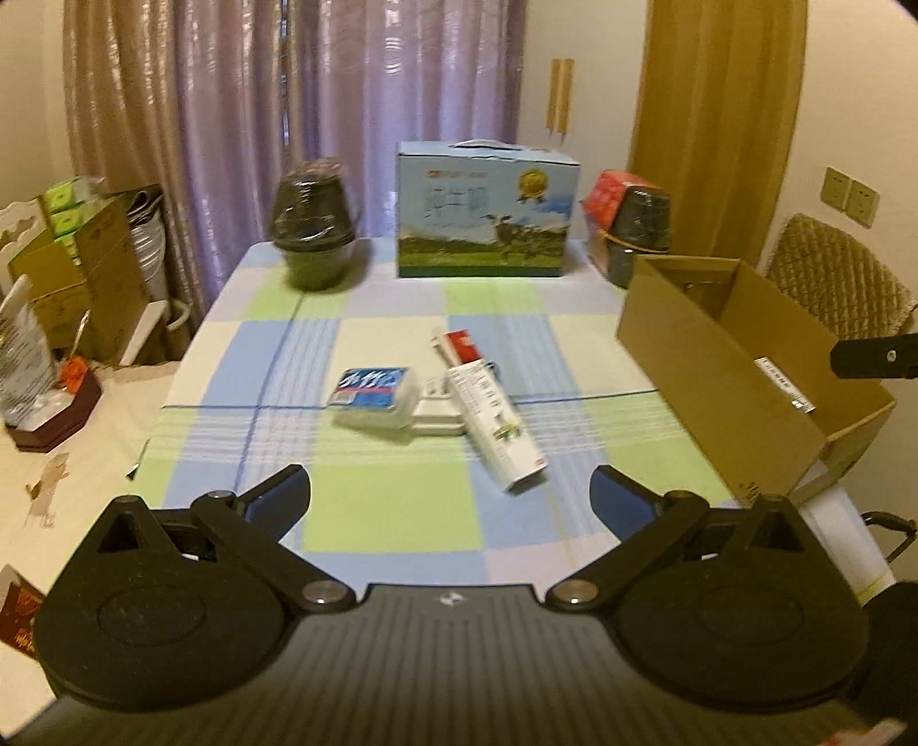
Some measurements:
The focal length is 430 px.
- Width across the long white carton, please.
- 4.8 cm
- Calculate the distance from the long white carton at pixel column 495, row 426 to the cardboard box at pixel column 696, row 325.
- 24.2 cm
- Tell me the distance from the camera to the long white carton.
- 38.1 cm
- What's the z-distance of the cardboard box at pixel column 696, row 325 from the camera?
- 40.2 cm
